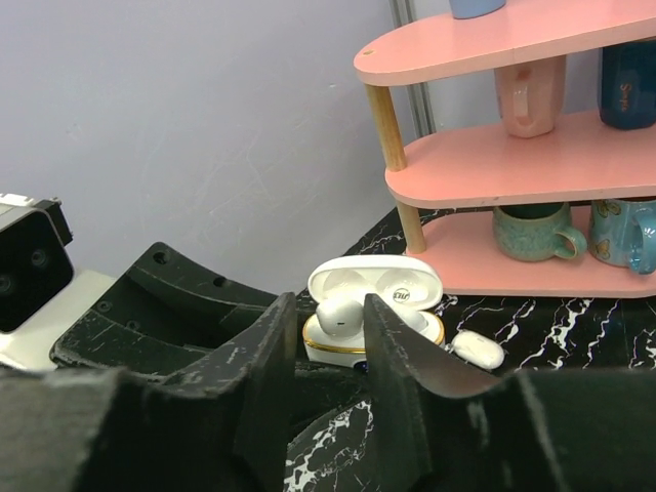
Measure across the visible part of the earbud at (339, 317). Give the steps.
True size ≈ 1.4 cm
Opposite edges: (339, 297), (339, 336)
Apparent size = 336 - 297 = 39 px
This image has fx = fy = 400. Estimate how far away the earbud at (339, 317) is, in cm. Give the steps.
Depth = focal length × true size / apparent size = 400 × 1.4 / 39 = 14.4 cm
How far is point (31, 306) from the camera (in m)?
0.170
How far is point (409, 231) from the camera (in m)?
0.657
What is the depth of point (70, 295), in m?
0.184
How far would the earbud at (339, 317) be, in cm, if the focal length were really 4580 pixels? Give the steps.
Depth = focal length × true size / apparent size = 4580 × 1.4 / 39 = 164.4 cm
